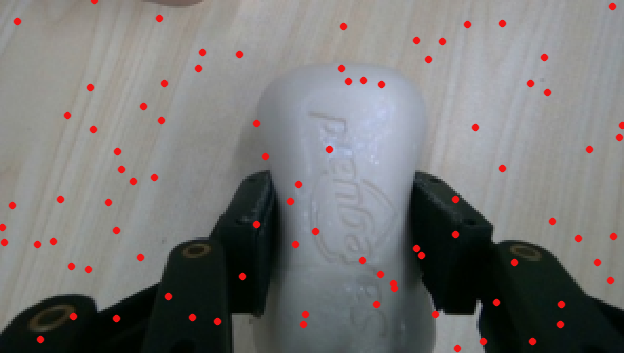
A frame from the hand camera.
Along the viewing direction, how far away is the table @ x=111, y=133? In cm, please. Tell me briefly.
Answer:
Close to 12.7 centimeters.
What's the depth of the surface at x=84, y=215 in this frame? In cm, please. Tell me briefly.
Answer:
Maybe 12.3 centimeters.
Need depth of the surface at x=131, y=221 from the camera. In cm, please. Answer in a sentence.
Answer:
It's roughly 12.3 centimeters from the lens.
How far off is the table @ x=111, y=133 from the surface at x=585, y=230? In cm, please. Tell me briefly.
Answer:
About 18.9 centimeters.
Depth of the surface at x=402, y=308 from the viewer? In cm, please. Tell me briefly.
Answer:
Around 7.1 centimeters.
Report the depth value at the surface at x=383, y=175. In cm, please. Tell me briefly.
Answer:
Around 7.4 centimeters.
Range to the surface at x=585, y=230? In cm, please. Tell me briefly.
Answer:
Looks like 12.1 centimeters.
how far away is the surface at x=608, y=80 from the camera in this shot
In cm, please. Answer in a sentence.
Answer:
It's about 12.8 centimeters away.
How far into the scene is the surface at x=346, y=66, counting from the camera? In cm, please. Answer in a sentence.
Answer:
The depth is 8.3 centimeters.
